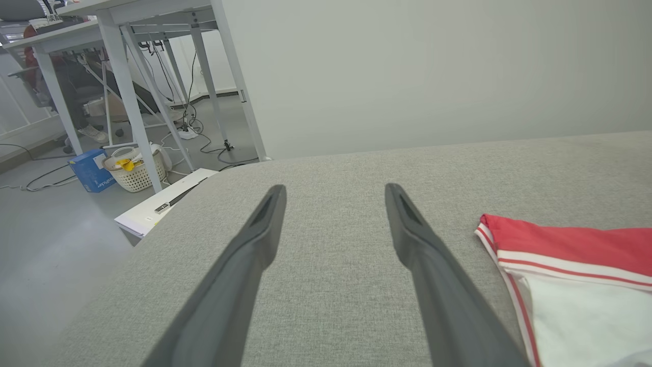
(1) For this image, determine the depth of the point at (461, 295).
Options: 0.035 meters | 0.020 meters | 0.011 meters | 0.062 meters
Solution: 0.062 meters
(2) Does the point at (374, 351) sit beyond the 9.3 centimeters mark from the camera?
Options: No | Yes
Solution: Yes
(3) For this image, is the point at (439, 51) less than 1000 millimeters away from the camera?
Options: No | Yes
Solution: Yes
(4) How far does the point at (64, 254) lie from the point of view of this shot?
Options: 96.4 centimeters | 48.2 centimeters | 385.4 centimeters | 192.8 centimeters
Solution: 96.4 centimeters
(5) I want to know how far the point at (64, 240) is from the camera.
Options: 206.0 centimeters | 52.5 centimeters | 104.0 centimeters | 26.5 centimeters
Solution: 104.0 centimeters
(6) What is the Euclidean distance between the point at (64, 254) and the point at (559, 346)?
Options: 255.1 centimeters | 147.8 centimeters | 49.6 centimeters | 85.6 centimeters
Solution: 147.8 centimeters
